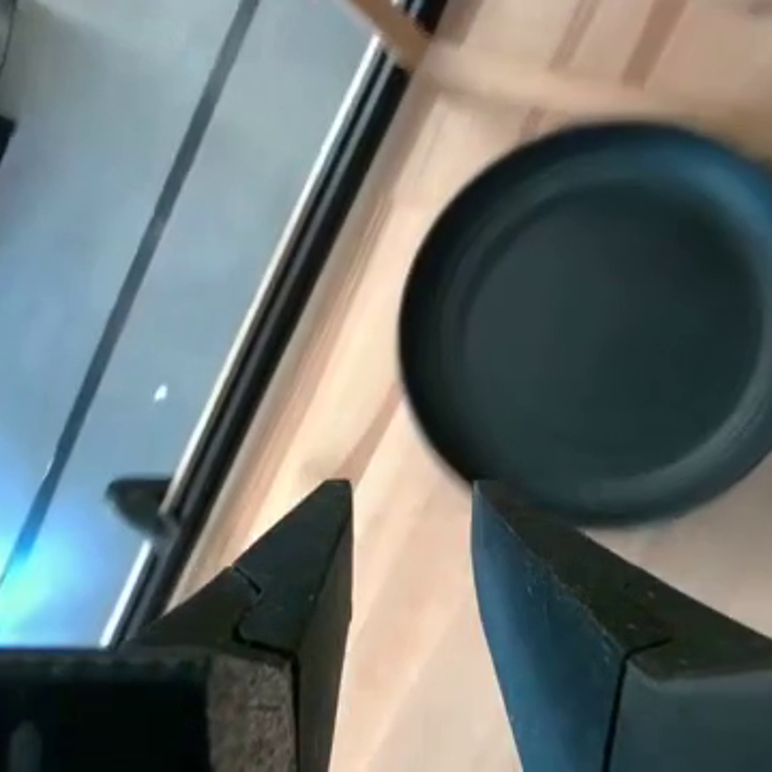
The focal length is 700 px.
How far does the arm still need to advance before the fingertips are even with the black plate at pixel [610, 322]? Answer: About 23.4 cm.
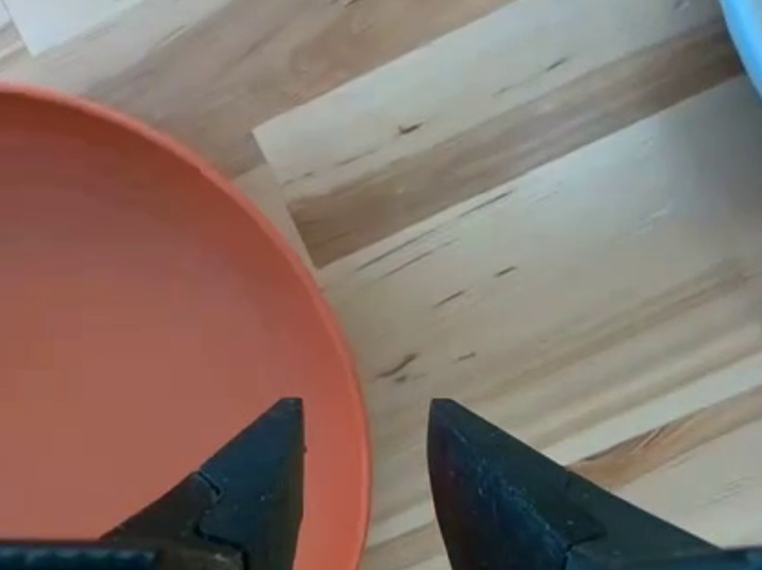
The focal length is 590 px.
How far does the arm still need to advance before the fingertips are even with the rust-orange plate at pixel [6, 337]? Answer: About 7.0 cm.
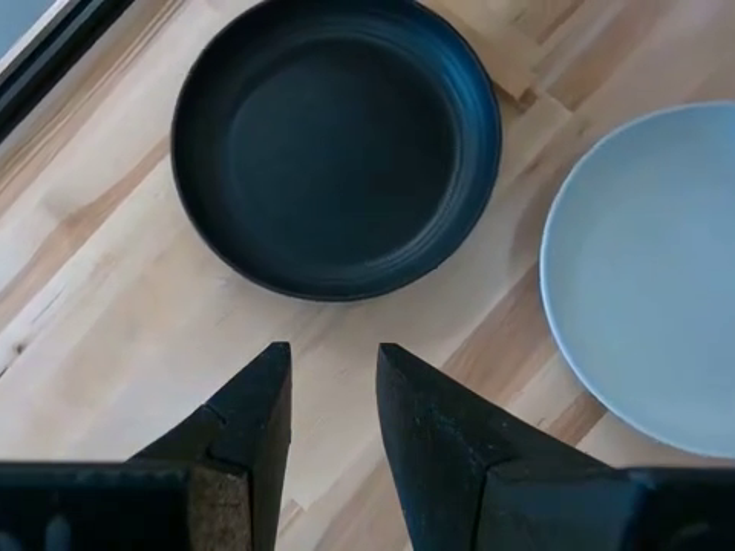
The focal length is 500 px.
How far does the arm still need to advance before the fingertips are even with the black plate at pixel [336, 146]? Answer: About 22.9 cm.
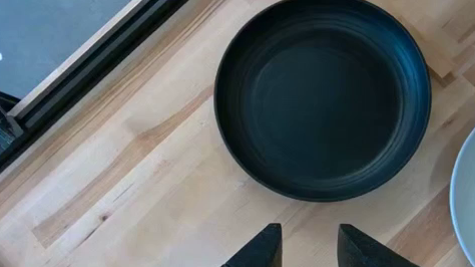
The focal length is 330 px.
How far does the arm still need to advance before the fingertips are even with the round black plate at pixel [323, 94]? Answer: About 23.0 cm.
